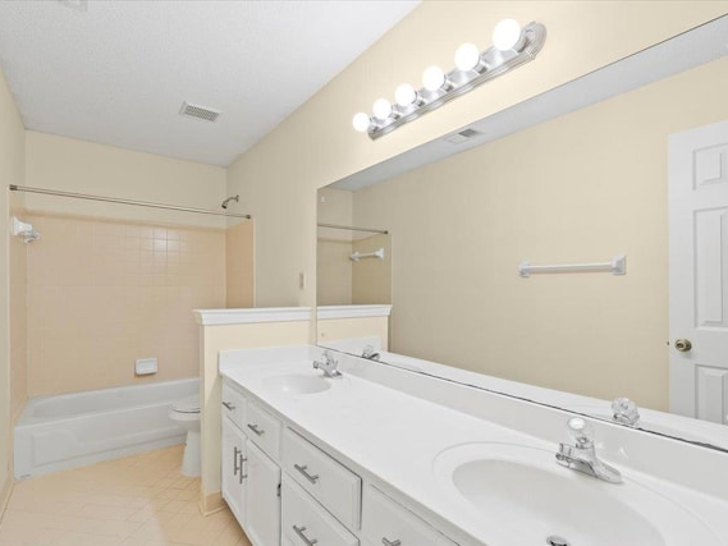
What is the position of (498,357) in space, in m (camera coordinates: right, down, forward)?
(0.44, 0.28, 1.26)

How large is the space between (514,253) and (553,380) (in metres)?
0.39

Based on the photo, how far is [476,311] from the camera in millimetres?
1328

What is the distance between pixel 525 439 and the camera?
1098mm

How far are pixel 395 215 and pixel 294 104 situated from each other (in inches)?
50.5

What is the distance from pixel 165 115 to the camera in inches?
105

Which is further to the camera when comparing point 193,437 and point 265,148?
point 265,148

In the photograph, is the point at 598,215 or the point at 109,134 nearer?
the point at 598,215

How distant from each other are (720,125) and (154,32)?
214 centimetres

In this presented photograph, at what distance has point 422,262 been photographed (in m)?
1.54

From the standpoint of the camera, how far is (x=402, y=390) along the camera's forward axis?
62.8 inches

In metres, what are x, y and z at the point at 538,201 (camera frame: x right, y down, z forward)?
(0.52, -0.21, 1.14)

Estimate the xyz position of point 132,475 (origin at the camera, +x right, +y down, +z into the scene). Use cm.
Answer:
(-148, 130, 252)

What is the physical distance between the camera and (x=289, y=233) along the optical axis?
2.60 m

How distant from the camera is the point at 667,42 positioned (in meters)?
0.91

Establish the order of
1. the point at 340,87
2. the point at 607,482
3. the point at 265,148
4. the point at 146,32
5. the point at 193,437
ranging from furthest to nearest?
the point at 265,148 > the point at 193,437 > the point at 340,87 > the point at 146,32 > the point at 607,482

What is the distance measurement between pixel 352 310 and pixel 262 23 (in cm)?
138

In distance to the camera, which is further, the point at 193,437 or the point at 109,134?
the point at 109,134

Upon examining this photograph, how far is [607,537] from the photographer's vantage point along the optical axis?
79 centimetres

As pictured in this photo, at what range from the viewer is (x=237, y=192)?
3558mm

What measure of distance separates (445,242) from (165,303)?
9.73ft

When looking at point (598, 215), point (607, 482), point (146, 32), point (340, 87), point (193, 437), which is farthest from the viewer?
point (193, 437)

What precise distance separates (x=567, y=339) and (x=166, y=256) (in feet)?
11.2
